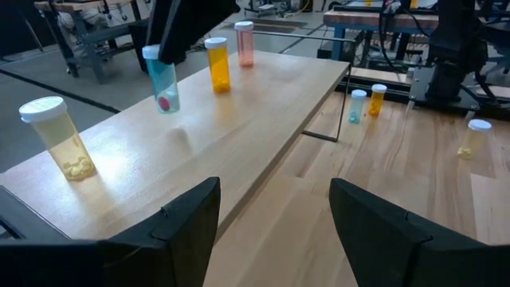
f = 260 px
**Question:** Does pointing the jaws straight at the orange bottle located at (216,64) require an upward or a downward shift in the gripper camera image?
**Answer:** up

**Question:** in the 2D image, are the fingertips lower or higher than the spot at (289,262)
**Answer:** higher

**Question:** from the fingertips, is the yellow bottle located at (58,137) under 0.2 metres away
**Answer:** yes

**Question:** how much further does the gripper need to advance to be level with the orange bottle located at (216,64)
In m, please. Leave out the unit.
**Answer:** 0.228

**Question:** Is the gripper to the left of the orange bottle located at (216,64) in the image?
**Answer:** no

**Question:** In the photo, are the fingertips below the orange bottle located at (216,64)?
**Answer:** yes

